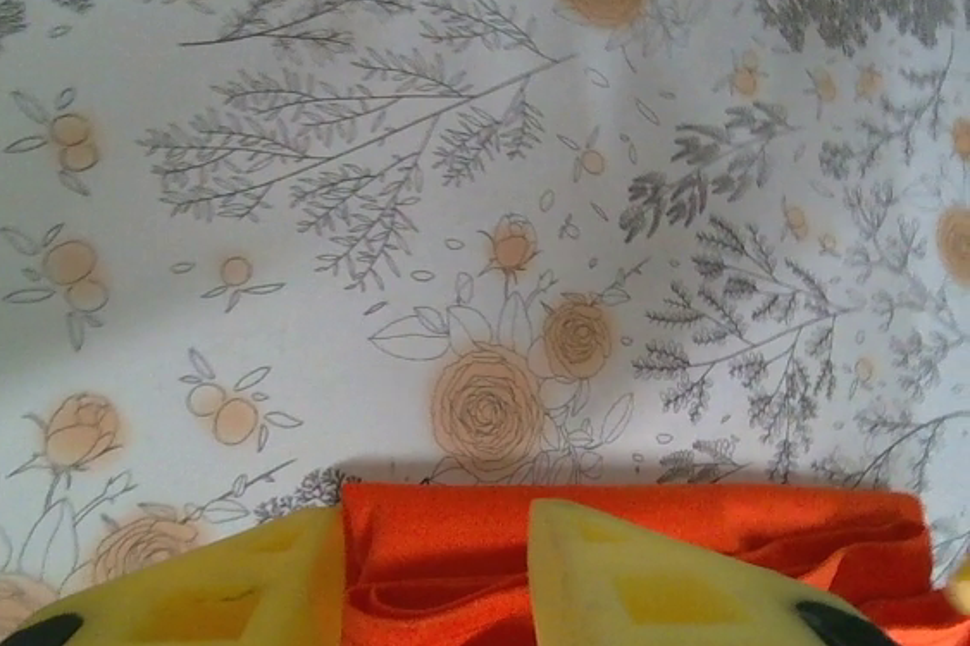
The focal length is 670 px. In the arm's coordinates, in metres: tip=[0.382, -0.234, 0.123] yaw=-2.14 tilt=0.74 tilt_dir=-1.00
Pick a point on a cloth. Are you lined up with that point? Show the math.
Cloth: at (436, 619)
Going straight down, the gripper lands at: (302, 488)
Error right in the picture ≈ 0.029 m
Error up in the picture ≈ -0.031 m
Picture right, in the arm's axes = (cos(yaw), sin(yaw)) = (cos(-2.14), sin(-2.14)) = (-0.539, -0.842)
Picture up, in the arm's axes = (-sin(yaw), cos(yaw)) = (0.842, -0.539)
Move = error right * picture right + error up * picture up = 0.029 * (-0.539, -0.842) + (-0.031) * (0.842, -0.539) = (-0.042, -0.008) m
Target = tip + move = (0.382, -0.234) + (-0.042, -0.008) = (0.340, -0.242) m
Distance to move = sqrt((-0.042)^2 + (-0.008)^2) = 0.043 m
Lined up (within 0.02 m)? 0.043 >= 0.02, so no
